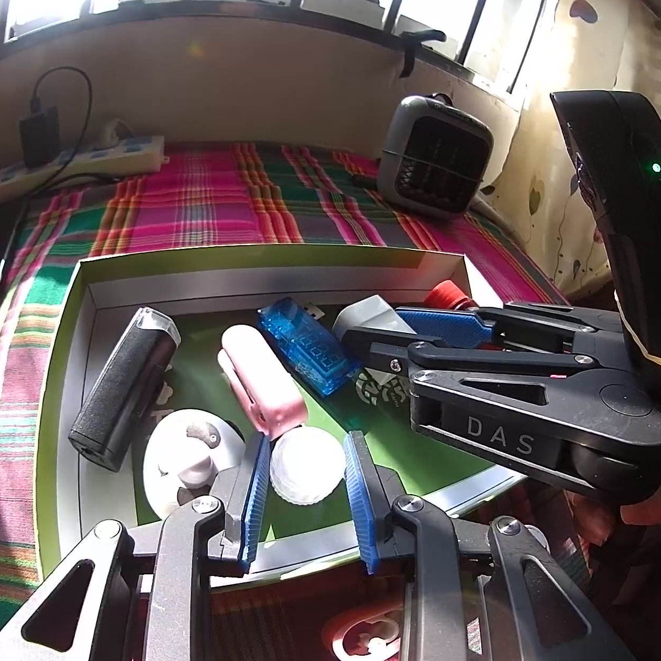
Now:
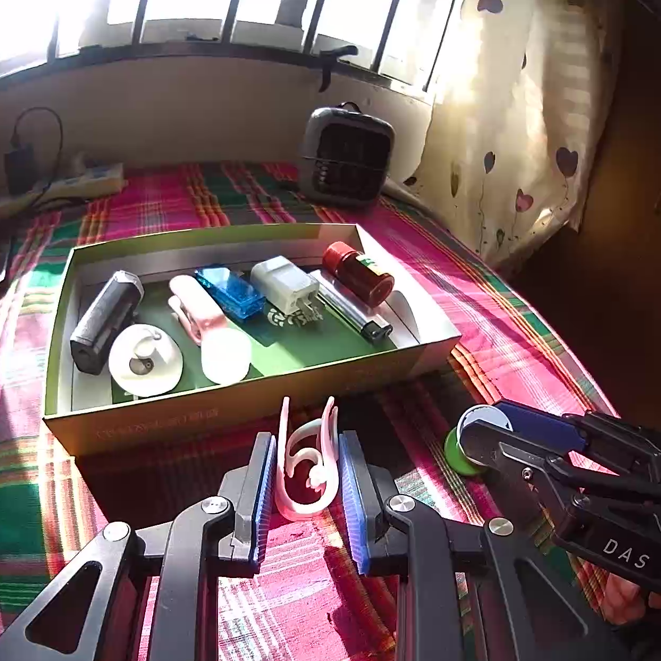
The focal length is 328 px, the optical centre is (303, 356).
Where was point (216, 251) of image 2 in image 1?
[284, 276]
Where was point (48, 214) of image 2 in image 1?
[68, 193]
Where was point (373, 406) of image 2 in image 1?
hidden
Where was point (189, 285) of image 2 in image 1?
[250, 344]
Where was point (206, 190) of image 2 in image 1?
[265, 177]
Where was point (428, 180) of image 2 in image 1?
[505, 190]
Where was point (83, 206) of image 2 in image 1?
[110, 186]
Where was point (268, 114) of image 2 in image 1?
[339, 95]
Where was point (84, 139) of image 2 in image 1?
[119, 105]
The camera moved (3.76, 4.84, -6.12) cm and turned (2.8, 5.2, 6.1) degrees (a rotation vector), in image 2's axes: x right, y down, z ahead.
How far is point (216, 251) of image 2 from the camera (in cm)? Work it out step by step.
In image 1: (284, 276)
Lens distortion: too large to triangulate
Depth by eye ≈ 24.2 cm
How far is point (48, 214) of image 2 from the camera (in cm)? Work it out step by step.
In image 1: (68, 193)
Lens distortion: too large to triangulate
Depth by eye ≈ 28.3 cm
